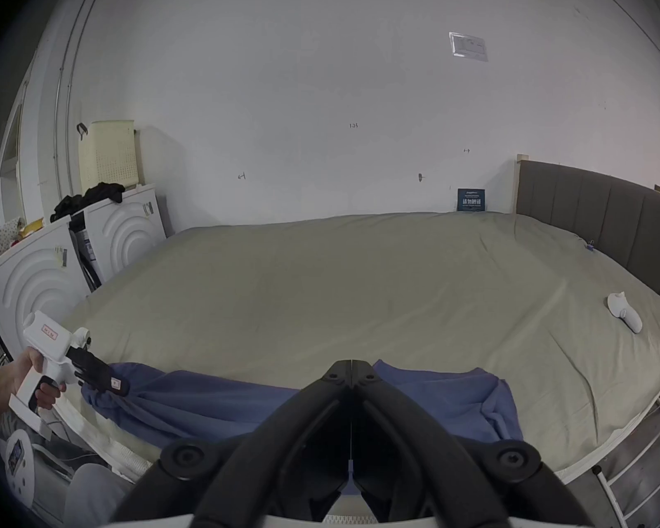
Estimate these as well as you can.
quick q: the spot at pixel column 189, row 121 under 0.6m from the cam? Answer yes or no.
no
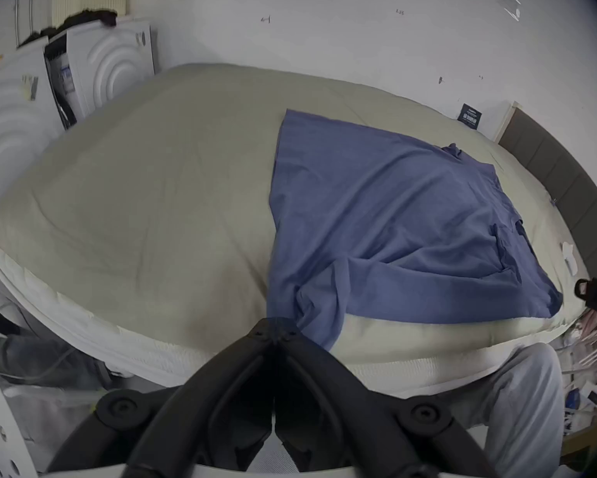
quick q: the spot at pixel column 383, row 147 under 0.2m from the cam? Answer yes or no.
no
